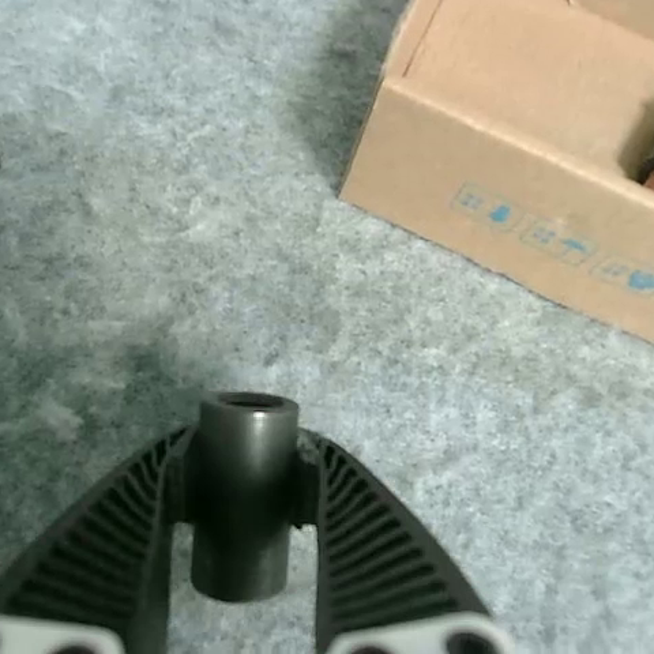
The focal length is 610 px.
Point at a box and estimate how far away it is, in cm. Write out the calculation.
Location: (472, 150)
Edge pixels: (345, 181), (632, 181)
Size in the image = 632 - 345 = 287 px
True size ≈ 7.9 cm
Depth = focal length × true size / size in the image = 610 × 7.9 / 287 = 16.8 cm
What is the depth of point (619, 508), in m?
0.174
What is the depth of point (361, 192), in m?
0.197
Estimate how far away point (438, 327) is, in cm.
18.9
